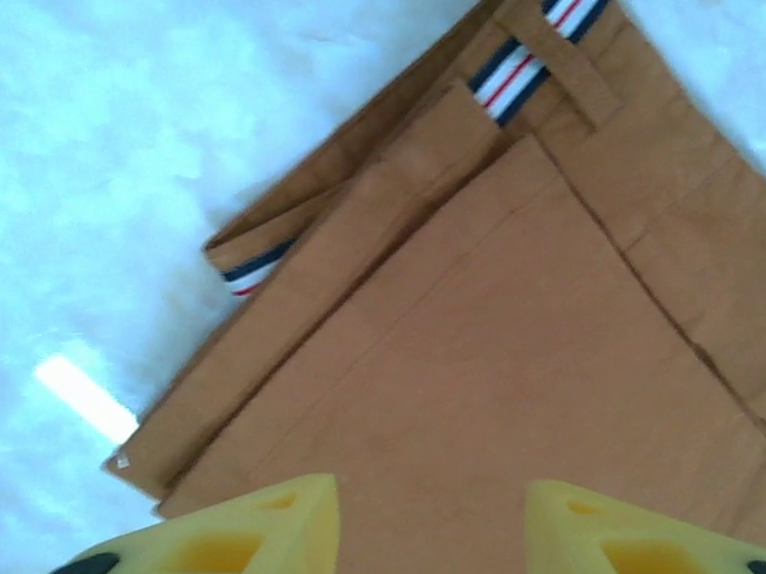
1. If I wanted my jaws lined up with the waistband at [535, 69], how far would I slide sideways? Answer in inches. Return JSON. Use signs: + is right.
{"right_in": 1.4}
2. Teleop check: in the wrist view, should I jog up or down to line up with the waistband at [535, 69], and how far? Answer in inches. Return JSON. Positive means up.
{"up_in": 2.5}
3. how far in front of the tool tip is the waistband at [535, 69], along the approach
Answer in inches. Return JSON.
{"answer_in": 5.3}
